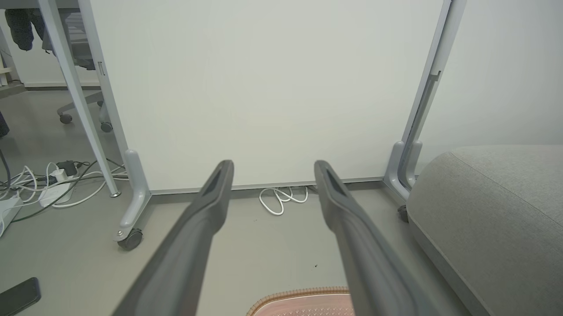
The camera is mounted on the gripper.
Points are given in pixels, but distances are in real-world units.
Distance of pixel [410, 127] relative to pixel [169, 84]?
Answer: Straight line: 82.3 cm.
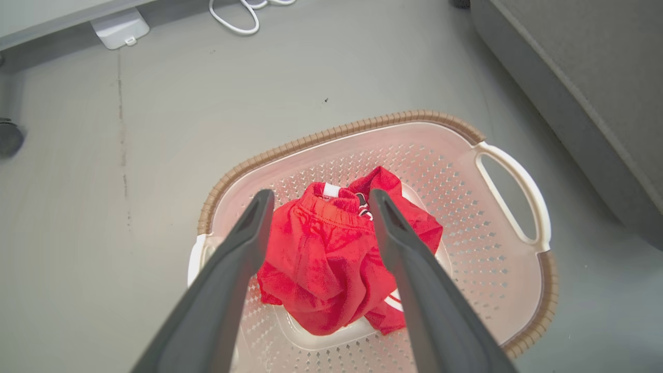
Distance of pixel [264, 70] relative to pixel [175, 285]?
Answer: Straight line: 38.6 cm.
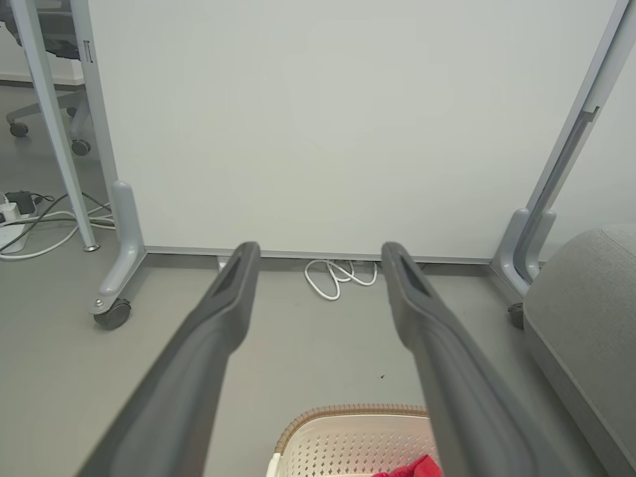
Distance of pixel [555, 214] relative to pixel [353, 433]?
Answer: Straight line: 74.9 cm.
